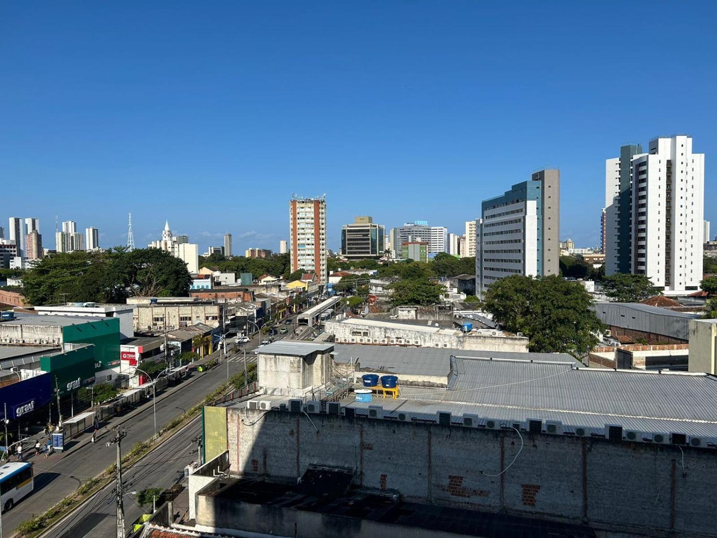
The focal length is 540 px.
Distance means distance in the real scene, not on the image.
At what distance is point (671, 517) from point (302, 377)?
14769 millimetres

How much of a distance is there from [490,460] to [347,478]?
5241 millimetres

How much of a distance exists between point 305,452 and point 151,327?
45.5 meters

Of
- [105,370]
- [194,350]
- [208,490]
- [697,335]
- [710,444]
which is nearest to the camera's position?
[710,444]

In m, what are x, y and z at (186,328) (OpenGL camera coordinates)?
(-17.64, -6.08, -55.56)

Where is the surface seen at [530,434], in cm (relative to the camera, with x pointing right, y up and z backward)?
(570, -548, -1797)

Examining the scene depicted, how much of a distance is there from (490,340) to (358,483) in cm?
1916

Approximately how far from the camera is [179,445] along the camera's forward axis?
1155 inches

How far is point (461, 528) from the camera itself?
1688 centimetres

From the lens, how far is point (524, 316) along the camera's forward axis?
142ft

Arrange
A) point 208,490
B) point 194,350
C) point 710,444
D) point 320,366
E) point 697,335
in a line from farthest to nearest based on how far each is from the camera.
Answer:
point 194,350 > point 697,335 > point 320,366 > point 208,490 > point 710,444

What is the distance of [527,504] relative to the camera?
18.1 metres

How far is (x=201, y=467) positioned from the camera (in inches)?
803

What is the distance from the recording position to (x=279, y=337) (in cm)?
6281

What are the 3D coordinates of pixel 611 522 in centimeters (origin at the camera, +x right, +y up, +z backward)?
(806, -806, -1730)

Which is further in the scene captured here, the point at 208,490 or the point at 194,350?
the point at 194,350

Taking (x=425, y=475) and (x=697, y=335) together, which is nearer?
(x=425, y=475)

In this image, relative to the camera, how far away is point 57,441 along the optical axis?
28.3 meters

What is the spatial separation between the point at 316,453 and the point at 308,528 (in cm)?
344

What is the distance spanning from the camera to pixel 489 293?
1903 inches

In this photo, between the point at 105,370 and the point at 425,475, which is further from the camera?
the point at 105,370

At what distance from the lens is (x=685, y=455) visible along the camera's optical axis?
16.6m

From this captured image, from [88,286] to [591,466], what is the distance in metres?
68.8
